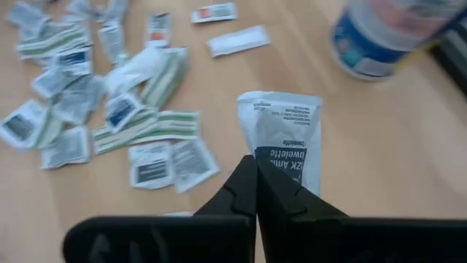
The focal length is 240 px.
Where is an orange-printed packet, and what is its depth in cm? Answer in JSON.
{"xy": [221, 12], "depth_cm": 34.9}
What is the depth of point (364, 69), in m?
0.292
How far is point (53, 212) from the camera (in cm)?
26.4
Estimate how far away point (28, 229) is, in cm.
25.8
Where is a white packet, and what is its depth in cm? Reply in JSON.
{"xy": [279, 115], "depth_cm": 11.8}
